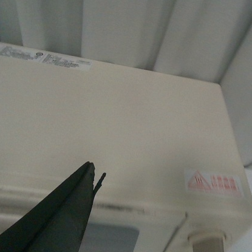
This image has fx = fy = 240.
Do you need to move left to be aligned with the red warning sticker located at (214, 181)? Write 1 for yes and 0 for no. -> 0
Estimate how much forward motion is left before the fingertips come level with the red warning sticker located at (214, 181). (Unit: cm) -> Approximately 8.2 cm.
